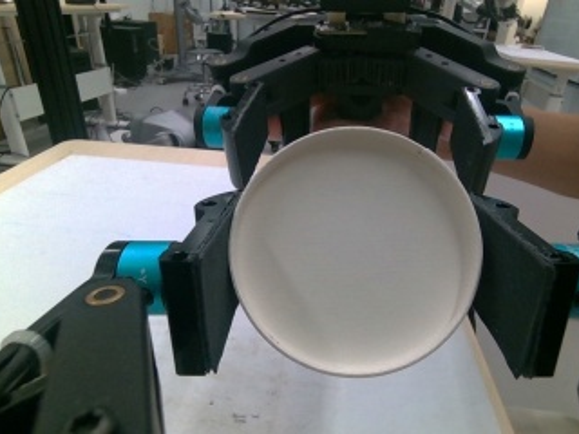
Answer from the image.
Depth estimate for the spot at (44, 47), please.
118.6 centimeters
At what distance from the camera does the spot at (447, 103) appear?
15.7 centimeters
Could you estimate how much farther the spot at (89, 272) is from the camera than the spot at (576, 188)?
6.4 centimeters
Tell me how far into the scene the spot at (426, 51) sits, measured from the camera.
16.7 centimeters
